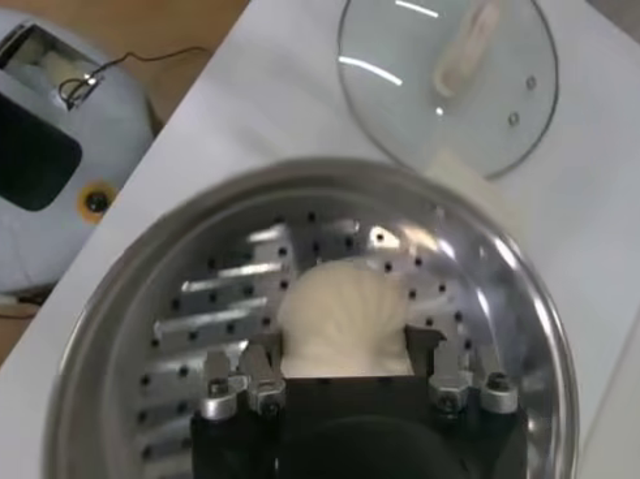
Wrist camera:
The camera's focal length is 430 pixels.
Estimate how far from the lens the perforated tray at <214, 293> is. No need to be exact.
30 centimeters
Estimate how far from the lens the point at <34, 167> is. No need to be exact.
85 centimeters
Estimate how far from the lens the baozi at <343, 319> is. No need to be exact.
23 centimeters
